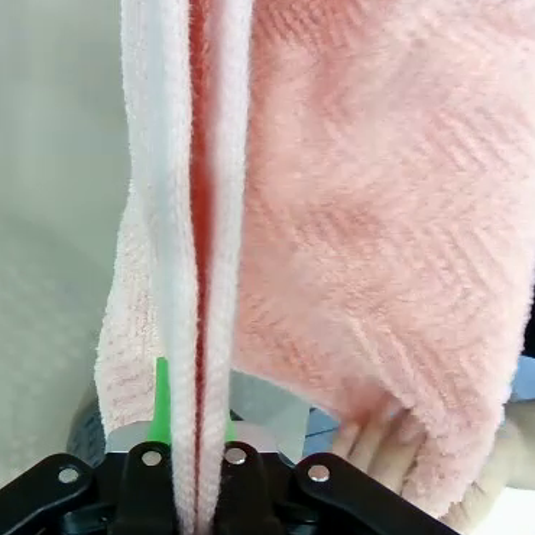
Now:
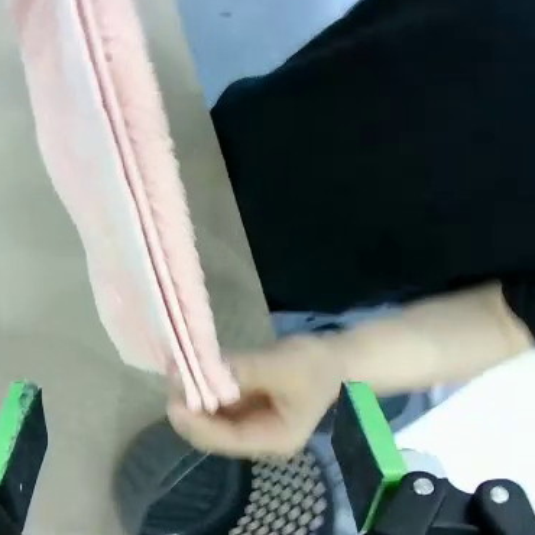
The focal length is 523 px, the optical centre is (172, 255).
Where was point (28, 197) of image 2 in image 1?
[82, 50]
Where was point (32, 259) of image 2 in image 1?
[62, 133]
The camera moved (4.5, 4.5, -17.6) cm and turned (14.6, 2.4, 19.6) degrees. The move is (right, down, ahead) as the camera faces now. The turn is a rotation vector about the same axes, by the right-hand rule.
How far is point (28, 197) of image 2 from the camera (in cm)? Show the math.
In image 1: (82, 50)
Lens distortion: too large to triangulate
Depth: about 65.7 cm
